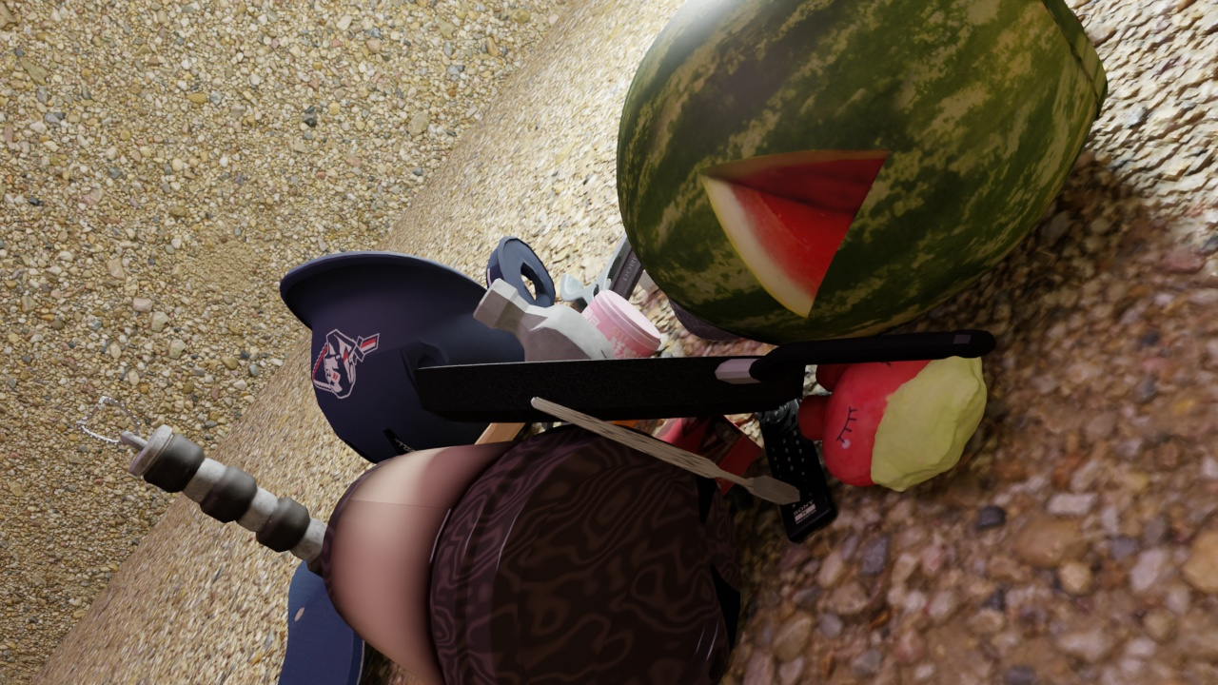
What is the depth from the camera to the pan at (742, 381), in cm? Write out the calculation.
Edges: (415, 392), (991, 352)
Actual size parallel to the image plane ≈ 30.4 cm
Size in the image = √((991 − 415)² + (392 − 352)²) = 577 px
Focal length ≈ 870 px
Depth = focal length × actual size ÷ size in the image = 870 × 30.4 ÷ 577 = 45.8 cm
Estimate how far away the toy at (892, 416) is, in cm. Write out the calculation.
Edges: (798, 417), (982, 417)
Actual size parallel to the image plane ≈ 9.7 cm
Size in the image = 982 − 798 = 184 px
Depth = focal length × actual size ÷ size in the image = 870 × 9.7 ÷ 184 = 45.9 cm
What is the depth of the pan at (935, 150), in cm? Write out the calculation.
Edges: (622, 113), (1099, 113)
Actual size parallel to the image plane ≈ 35.1 cm
Size in the image = 1099 − 622 = 477 px
Depth = focal length × actual size ÷ size in the image = 870 × 35.1 ÷ 477 = 64.0 cm
